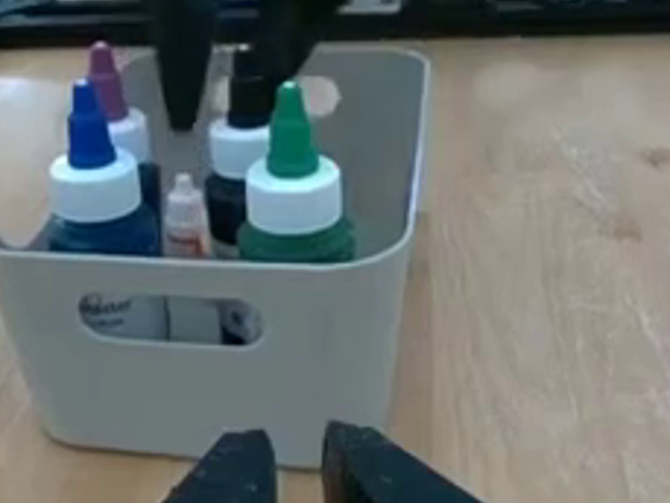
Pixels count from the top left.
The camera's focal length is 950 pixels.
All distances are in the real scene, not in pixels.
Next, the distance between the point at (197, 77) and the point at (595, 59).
37.3 centimeters
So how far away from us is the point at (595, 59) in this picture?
66.1 centimeters
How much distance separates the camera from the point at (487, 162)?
52.2 centimeters
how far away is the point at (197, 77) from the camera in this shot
36.7 centimeters
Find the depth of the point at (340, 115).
43.3 centimeters
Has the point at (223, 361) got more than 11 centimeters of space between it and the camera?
Yes
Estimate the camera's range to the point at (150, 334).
29.0 centimeters
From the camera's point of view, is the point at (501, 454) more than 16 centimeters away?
Yes
